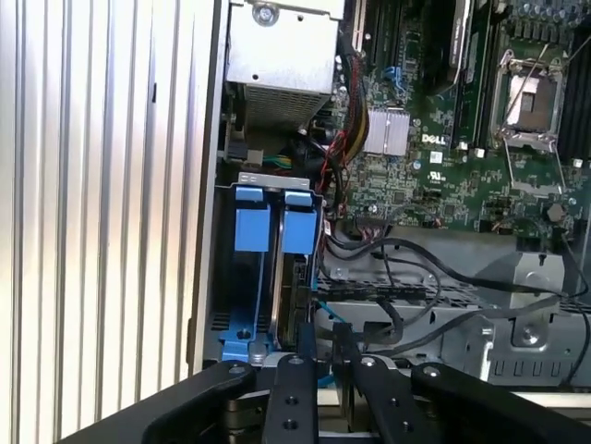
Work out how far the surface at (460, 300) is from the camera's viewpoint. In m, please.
0.338 meters

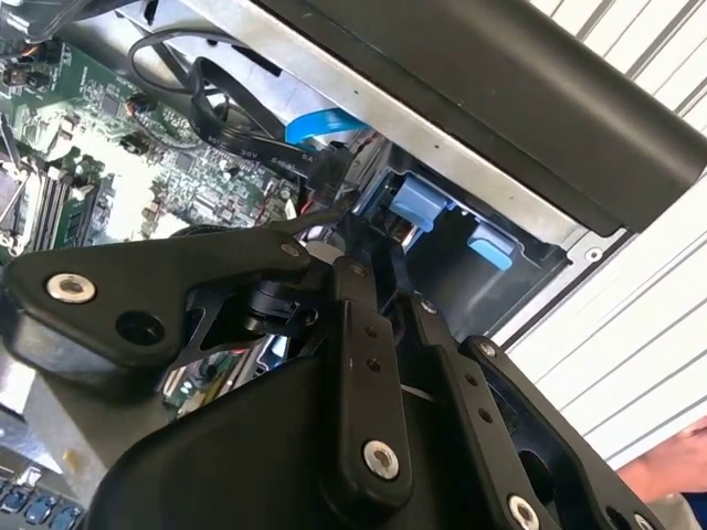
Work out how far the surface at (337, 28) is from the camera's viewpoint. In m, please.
0.118 meters

